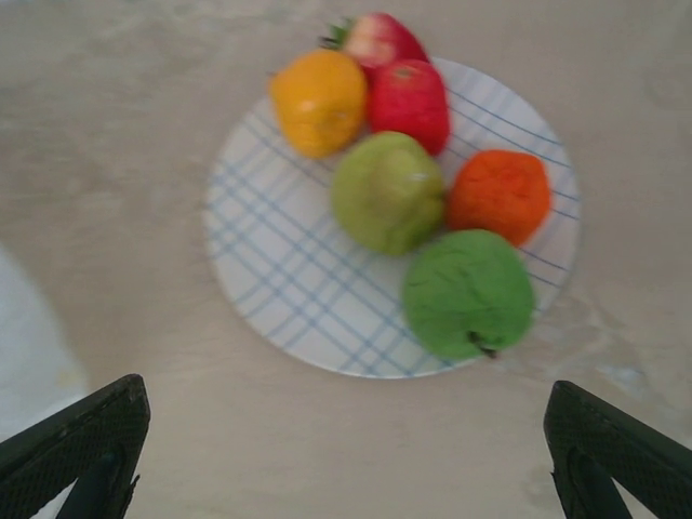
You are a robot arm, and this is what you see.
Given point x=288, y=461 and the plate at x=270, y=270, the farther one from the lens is the plate at x=270, y=270.
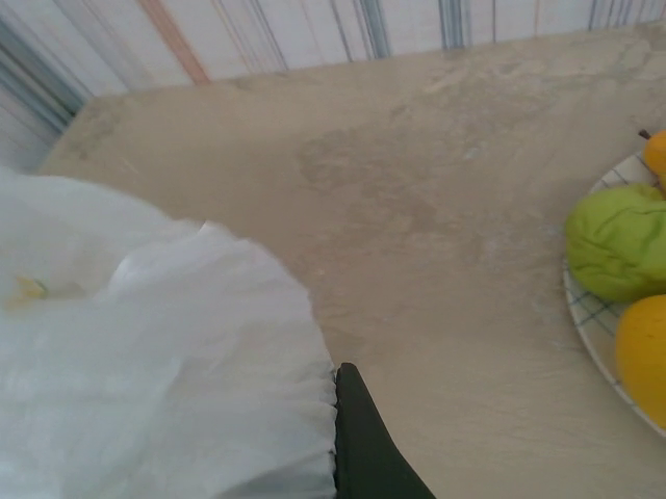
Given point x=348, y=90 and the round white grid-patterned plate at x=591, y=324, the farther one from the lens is point x=348, y=90.
